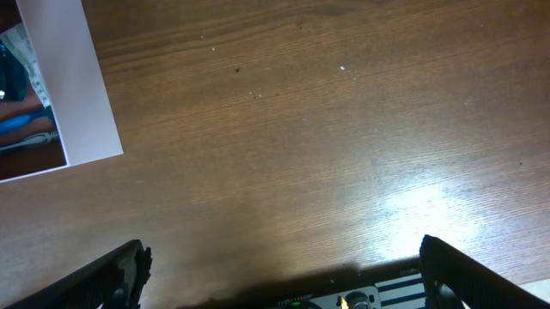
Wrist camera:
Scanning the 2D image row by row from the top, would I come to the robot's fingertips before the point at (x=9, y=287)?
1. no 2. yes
2
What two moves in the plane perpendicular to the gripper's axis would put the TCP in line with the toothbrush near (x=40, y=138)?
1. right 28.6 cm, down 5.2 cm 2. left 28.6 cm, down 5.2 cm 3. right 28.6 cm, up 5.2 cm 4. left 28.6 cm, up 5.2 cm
2
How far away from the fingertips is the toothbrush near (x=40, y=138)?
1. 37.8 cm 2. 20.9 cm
1
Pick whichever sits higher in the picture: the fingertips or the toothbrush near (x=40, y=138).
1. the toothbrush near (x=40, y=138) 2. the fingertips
1
